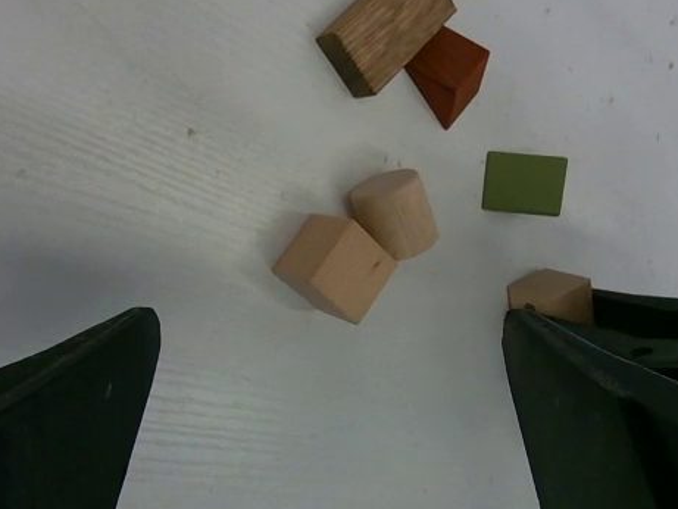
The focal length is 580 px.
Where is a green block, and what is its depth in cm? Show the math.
Position in the image: (525, 183)
Edges: (483, 180), (564, 187)
Apparent span = √((564 − 483)² + (187 − 180)²) = 81 px
True span ≈ 3.9 cm
Distance from the camera = focal length × true span / apparent span = 580 × 3.9 / 81 = 27.9 cm
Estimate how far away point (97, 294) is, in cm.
18.7
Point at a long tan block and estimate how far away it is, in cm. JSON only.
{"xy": [387, 21], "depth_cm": 22.4}
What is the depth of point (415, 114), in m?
0.26
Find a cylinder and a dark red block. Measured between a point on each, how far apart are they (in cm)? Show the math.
Cylinder: pixel (394, 212), depth ≈ 22.3 cm
Dark red block: pixel (453, 74), depth ≈ 24.4 cm
Difference across the image ≈ 6.6 cm
Depth difference = 24.4 − 22.3 = 2.1 cm
Distance = √(difference across the image² + depth difference²) = √(6.6² + 2.1²) = 6.9 cm
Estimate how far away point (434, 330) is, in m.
0.28
